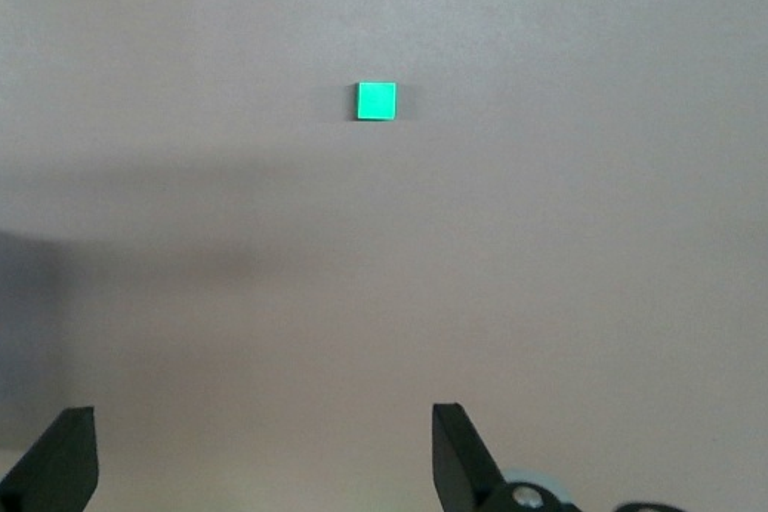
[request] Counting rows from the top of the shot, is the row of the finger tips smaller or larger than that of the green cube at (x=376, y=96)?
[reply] The row number is larger for the finger tips.
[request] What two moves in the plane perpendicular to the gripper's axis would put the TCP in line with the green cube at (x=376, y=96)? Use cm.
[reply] It's 8.7 centimetres to the right and 12.0 centimetres up.
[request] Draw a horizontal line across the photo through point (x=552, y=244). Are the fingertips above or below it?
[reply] In the photo, the fingertips are below point (x=552, y=244).
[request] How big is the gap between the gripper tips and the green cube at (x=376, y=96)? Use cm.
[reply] Around 43.5 centimetres, I'd say.
